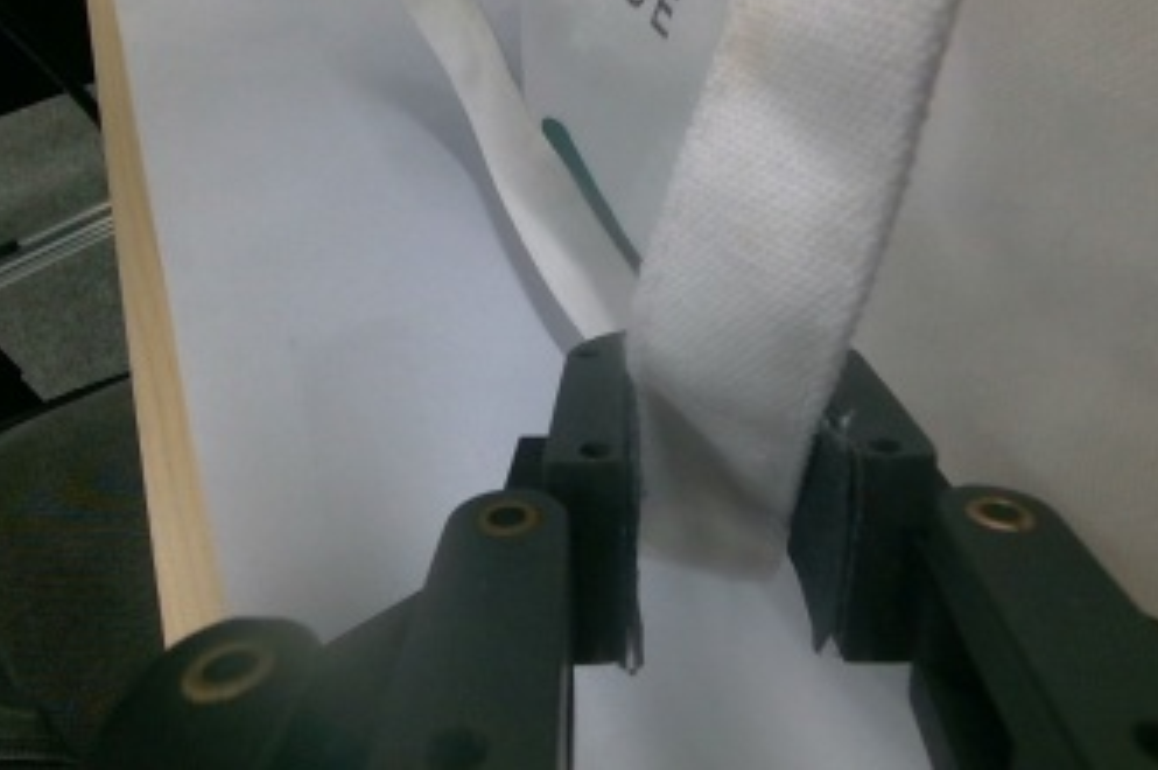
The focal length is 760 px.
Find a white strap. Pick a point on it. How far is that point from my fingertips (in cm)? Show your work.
Where the fingertips would meet: at (699, 393), depth: about 11.2 cm
White strap: at (809, 194), depth: about 7.7 cm
Ahead = object depth - fingertip depth = 7.7 - 11.2 = -3.5 cm
Right of the fingertips: about 0.8 cm
Down from the fingertips: about -2.2 cm
Straight-line distance = sqrt(ahead^2 + right^2 + down^2) = sqrt((-3.5)^2 + 0.8^2 + (-2.2)^2) = 4.2 cm
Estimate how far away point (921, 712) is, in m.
0.07
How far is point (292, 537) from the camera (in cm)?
20.8
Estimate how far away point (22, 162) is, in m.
1.38
